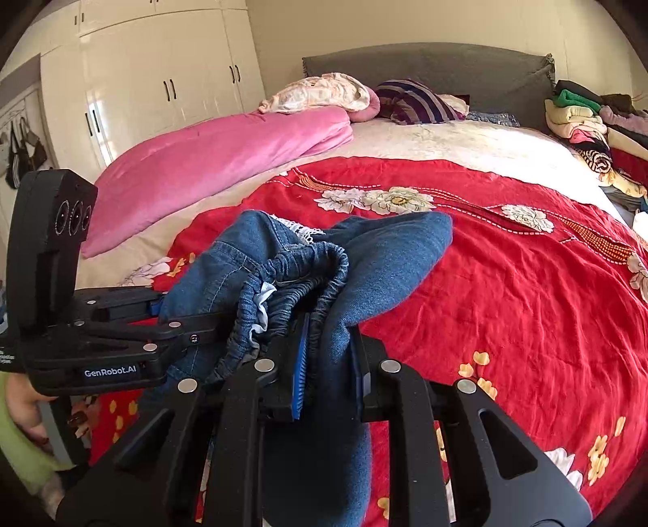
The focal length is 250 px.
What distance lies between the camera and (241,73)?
2059 mm

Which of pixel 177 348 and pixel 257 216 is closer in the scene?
pixel 177 348

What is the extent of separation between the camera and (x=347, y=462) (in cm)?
7.5

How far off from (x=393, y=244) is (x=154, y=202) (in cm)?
67.5

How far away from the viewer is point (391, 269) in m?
0.115

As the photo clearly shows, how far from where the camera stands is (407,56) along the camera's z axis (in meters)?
1.352

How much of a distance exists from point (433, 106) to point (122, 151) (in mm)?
2327

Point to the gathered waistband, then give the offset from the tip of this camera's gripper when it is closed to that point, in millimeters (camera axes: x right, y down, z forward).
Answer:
(299, 267), offset (-14, -32, 2)

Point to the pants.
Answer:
[388, 251]

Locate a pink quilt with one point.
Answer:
(227,161)

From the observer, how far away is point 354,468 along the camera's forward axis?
0.074 meters

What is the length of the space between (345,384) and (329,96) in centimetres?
122.9

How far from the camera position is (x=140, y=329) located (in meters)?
0.095

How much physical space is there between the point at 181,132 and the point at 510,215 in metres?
0.999

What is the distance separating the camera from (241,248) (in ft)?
0.532

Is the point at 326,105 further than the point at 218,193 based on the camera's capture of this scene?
Yes

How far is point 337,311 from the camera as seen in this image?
0.337 ft

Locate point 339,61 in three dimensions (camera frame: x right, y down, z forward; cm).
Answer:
(13.4, -170.2, 165.1)

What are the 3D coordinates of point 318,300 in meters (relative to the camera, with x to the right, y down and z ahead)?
(-0.003, 0.020, 0.115)

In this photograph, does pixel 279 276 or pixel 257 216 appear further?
pixel 257 216

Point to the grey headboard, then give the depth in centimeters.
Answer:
[445,68], 124.8 centimeters
